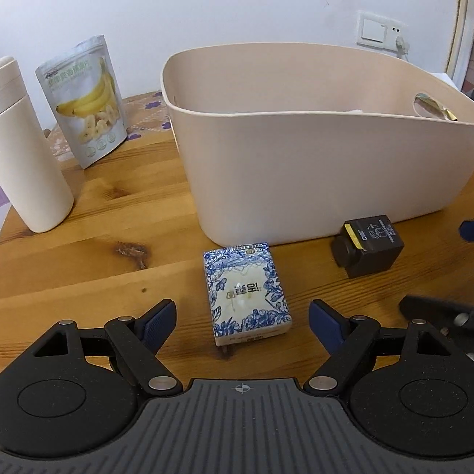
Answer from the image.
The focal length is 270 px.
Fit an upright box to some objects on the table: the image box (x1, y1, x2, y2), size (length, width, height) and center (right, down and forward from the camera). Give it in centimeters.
1. small black box: [331, 215, 404, 278]; [4.7, 3.3, 3.2]; [9.5, 1.1, 18.9] cm

